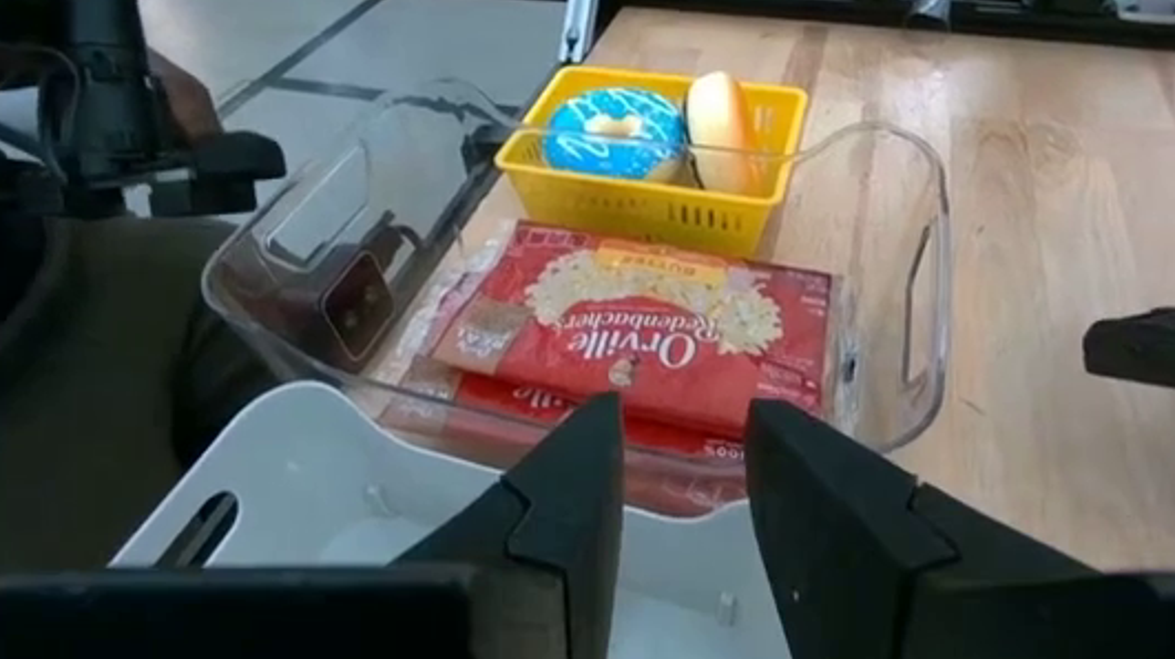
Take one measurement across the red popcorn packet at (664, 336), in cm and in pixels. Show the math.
True size ≈ 17.1 cm
Edges: (445, 299), (826, 364)
Apparent size = √((826 - 445)² + (364 - 299)²) = 387 px
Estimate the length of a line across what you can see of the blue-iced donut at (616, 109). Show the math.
True size ≈ 7.5 cm
Edges: (548, 125), (685, 139)
Apparent size = √((685 - 548)² + (139 - 125)²) = 138 px
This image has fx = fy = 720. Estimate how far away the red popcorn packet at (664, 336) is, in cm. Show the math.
Depth = focal length × true size / apparent size = 720 × 17.1 / 387 = 31.8 cm
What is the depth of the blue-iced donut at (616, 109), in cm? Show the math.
Depth = focal length × true size / apparent size = 720 × 7.5 / 138 = 39.1 cm
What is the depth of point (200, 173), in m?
0.34
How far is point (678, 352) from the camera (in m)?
0.29
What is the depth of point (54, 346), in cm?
55.3
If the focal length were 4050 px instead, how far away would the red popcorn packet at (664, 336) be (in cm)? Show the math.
Depth = focal length × true size / apparent size = 4050 × 17.1 / 387 = 179.0 cm
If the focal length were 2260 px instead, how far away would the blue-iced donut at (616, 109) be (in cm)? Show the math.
Depth = focal length × true size / apparent size = 2260 × 7.5 / 138 = 122.8 cm
